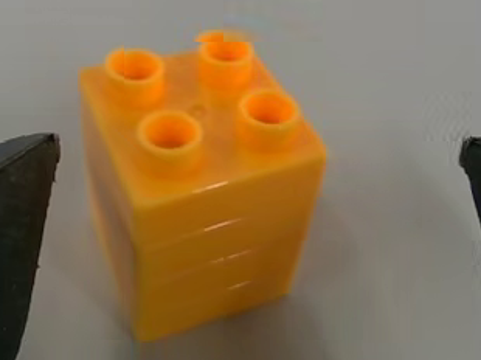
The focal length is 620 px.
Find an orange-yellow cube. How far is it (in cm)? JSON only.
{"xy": [200, 191], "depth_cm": 9.1}
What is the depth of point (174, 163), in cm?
9.0
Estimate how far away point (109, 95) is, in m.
0.104
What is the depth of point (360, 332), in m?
0.113
